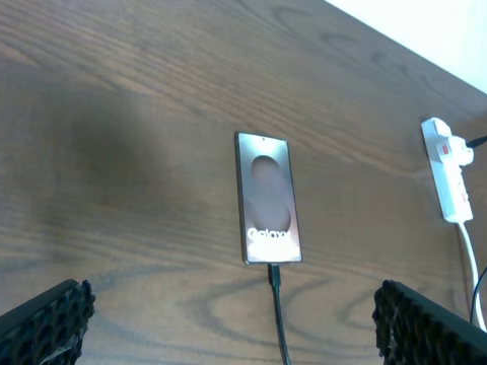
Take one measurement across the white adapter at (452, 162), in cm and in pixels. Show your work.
Real size ≈ 19.6 cm
Endpoints: (442, 120), (467, 220)
Size in the image = sqrt((467 - 442)^2 + (220 - 120)^2) = 103 px
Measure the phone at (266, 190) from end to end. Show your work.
Real size ≈ 15.9 cm
Endpoints: (262, 136), (273, 262)
Size in the image = sqrt((273 - 262)^2 + (262 - 136)^2) = 126 px
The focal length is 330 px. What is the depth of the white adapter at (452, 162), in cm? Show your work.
Distance from the camera = focal length * real size / size in the image = 330 * 19.6 / 103 = 62.8 cm
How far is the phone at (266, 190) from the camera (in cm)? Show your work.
Distance from the camera = focal length * real size / size in the image = 330 * 15.9 / 126 = 41.6 cm
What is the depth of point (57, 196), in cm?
29.2
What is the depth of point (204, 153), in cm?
38.2
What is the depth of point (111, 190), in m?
0.317
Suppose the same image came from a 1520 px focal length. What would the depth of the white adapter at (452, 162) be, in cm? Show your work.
Distance from the camera = focal length * real size / size in the image = 1520 * 19.6 / 103 = 289.2 cm
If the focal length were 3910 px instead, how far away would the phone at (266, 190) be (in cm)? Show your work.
Distance from the camera = focal length * real size / size in the image = 3910 * 15.9 / 126 = 493.4 cm
